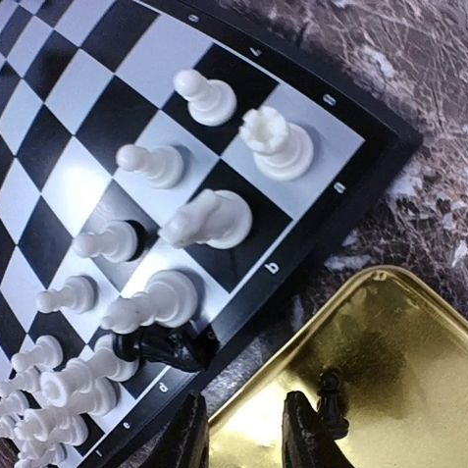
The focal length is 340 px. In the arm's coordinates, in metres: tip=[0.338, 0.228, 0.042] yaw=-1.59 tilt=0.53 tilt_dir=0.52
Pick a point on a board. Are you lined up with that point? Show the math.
Board: pixel (71, 85)
Going straight down, the gripper lands at: (262, 379)
Offset right in the picture ≈ -0.085 m
Offset up in the picture ≈ 0.120 m
Picture right, in the arm's axes = (cos(yaw), sin(yaw)) = (cos(-1.59), sin(-1.59)) = (-0.019, -1.000)
Picture up, in the arm's axes = (-sin(yaw), cos(yaw)) = (1.000, -0.019)
Move = offset right × picture right + offset up × picture up = -0.085 × (-0.019, -1.000) + 0.120 × (1.000, -0.019) = (0.122, 0.083) m
New position = tip + move = (0.338, 0.228) + (0.122, 0.083) = (0.460, 0.311) m
Length of the move = √(0.122² + 0.083²) = 0.148 m
Lined up (within 0.02 m)? 0.148 ≥ 0.02, so no
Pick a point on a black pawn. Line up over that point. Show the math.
Black pawn: pixel (328, 380)
Going straight down, the gripper lands at: (262, 379)
Offset right in the picture ≈ 0.023 m
Offset up in the picture ≈ -0.001 m
Picture right, in the arm's axes = (cos(yaw), sin(yaw)) = (cos(-1.59), sin(-1.59)) = (-0.019, -1.000)
Picture up, in the arm's axes = (-sin(yaw), cos(yaw)) = (1.000, -0.019)
Move = offset right × picture right + offset up × picture up = 0.023 × (-0.019, -1.000) + (-0.001) × (1.000, -0.019) = (-0.001, -0.023) m
New position = tip + move = (0.338, 0.228) + (-0.001, -0.023) = (0.337, 0.205) m
Length of the move = √((-0.001)² + (-0.023)²) = 0.023 m
Lined up before the move (within 0.02 m)? 0.023 ≥ 0.02, so no
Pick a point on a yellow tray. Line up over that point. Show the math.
Yellow tray: pixel (437, 401)
Going straight down, the gripper lands at: (262, 379)
Offset right in the picture ≈ 0.065 m
Offset up in the picture ≈ -0.010 m
Picture right, in the arm's axes = (cos(yaw), sin(yaw)) = (cos(-1.59), sin(-1.59)) = (-0.019, -1.000)
Picture up, in the arm's axes = (-sin(yaw), cos(yaw)) = (1.000, -0.019)
Move = offset right × picture right + offset up × picture up = 0.065 × (-0.019, -1.000) + (-0.010) × (1.000, -0.019) = (-0.011, -0.065) m
New position = tip + move = (0.338, 0.228) + (-0.011, -0.065) = (0.327, 0.163) m
Length of the move = √((-0.011)² + (-0.065)²) = 0.066 m
Lined up before the move (within 0.02 m)? 0.066 ≥ 0.02, so no
